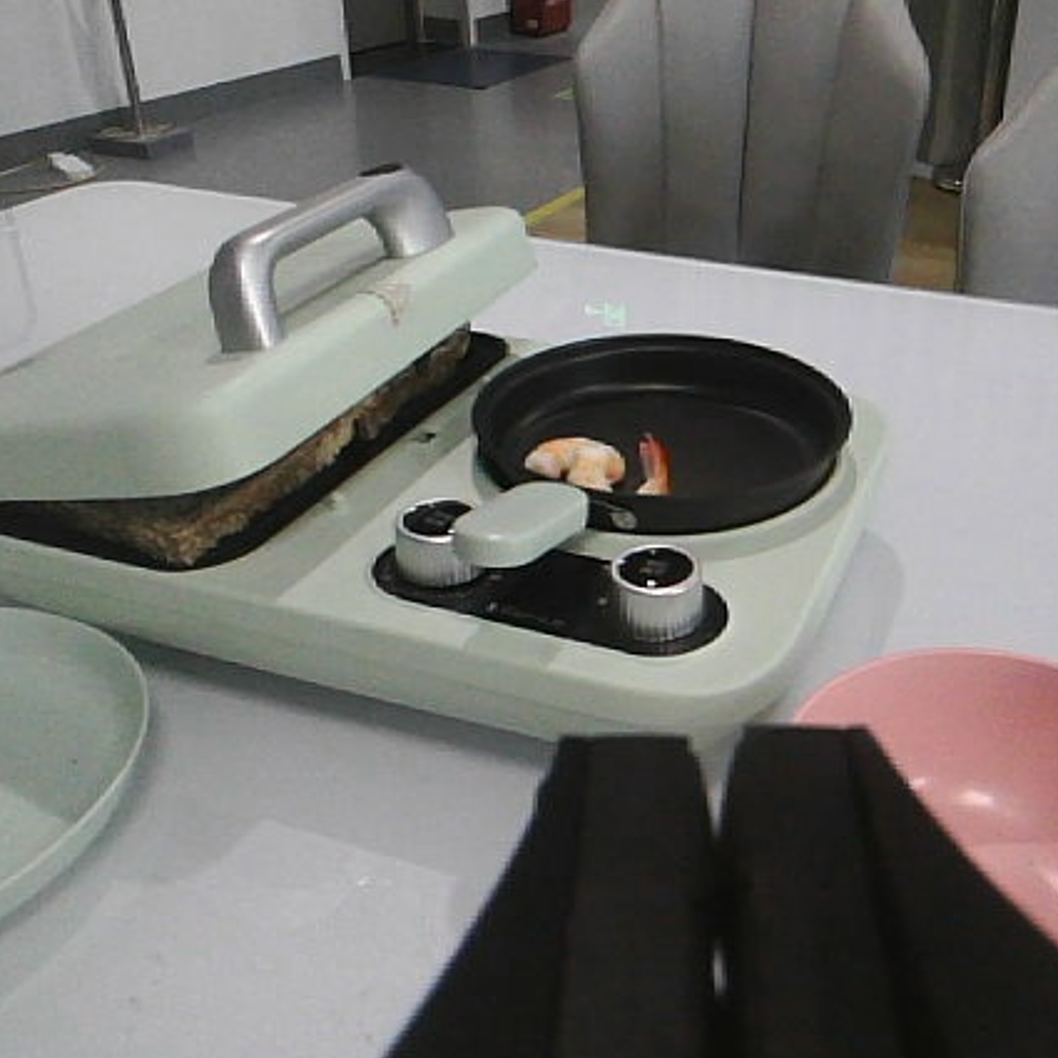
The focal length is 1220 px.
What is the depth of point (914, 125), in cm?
162.2
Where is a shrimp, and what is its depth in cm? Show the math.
Position in the image: (581, 461)
Endpoints: (532, 448), (624, 473)
Span in the image = √((624 − 532)² + (473 − 448)²) = 95 px
Actual span ≈ 4.1 cm
Depth = focal length × actual span / span in the image = 1220 × 4.1 / 95 = 52.7 cm
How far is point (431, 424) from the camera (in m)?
0.549
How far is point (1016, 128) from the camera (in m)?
1.213
